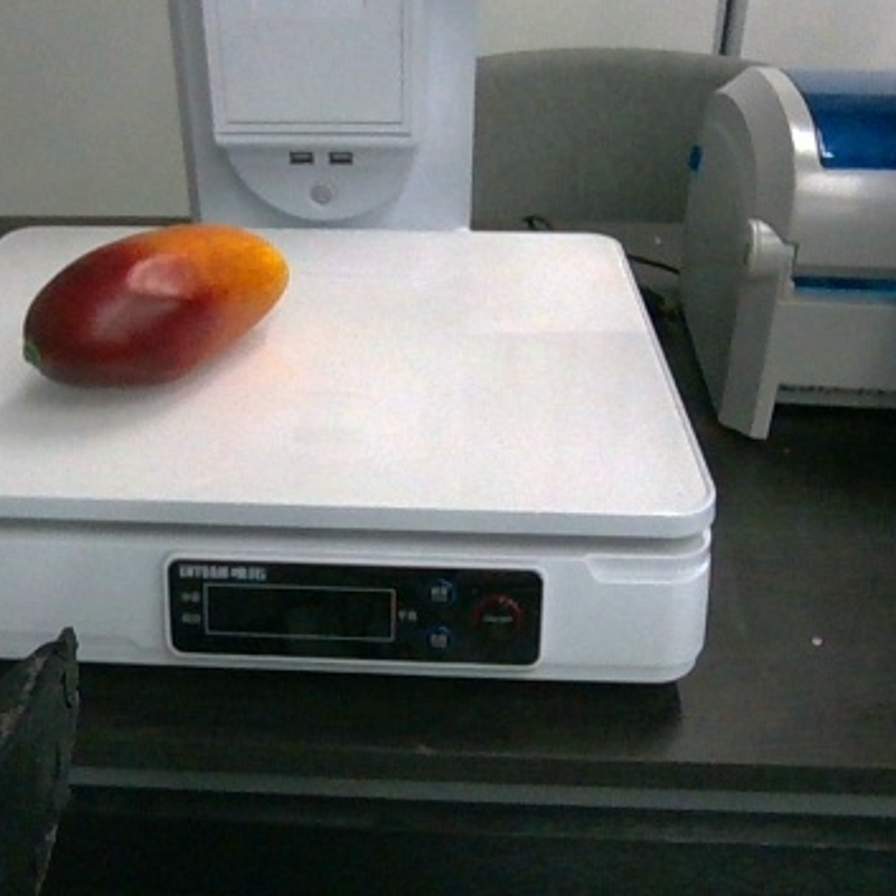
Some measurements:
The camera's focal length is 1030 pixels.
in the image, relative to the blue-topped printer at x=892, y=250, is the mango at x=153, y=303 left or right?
left

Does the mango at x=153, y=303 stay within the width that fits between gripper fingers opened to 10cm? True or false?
True.

